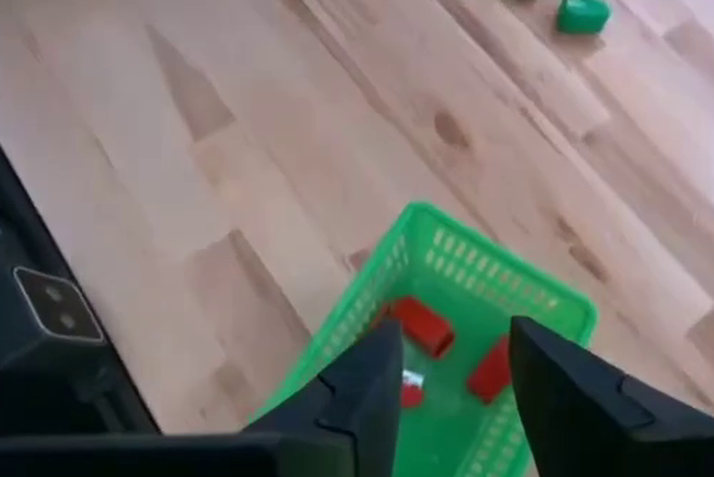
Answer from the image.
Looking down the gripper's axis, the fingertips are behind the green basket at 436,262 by 159 mm.
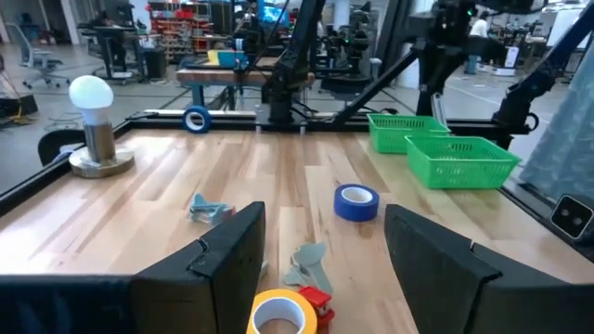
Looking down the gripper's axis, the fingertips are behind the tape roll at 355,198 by 291 mm.
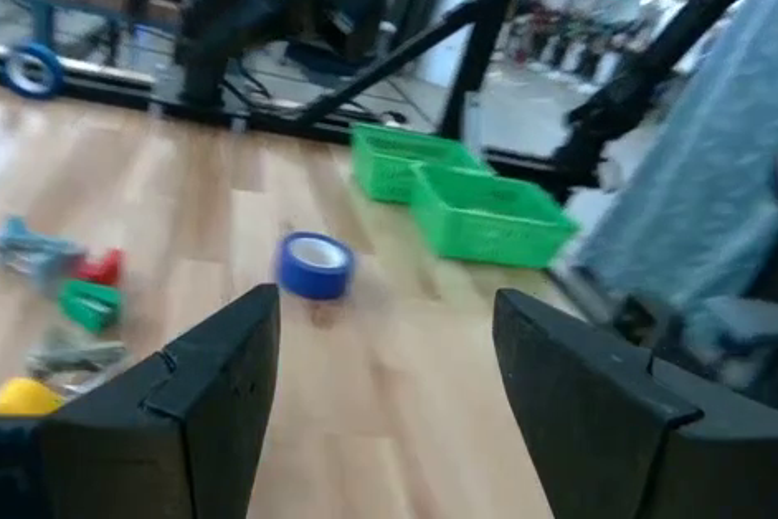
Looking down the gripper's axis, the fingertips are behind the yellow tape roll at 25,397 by 109 mm.
